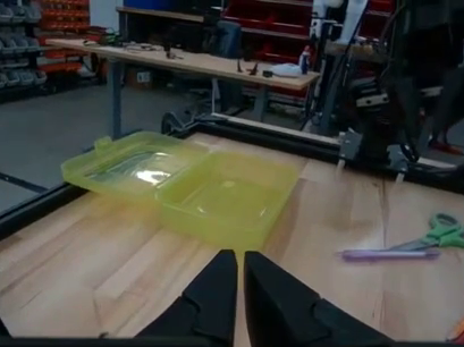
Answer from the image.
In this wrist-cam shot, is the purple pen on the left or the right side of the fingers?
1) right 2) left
1

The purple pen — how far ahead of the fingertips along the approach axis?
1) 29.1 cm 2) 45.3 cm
1

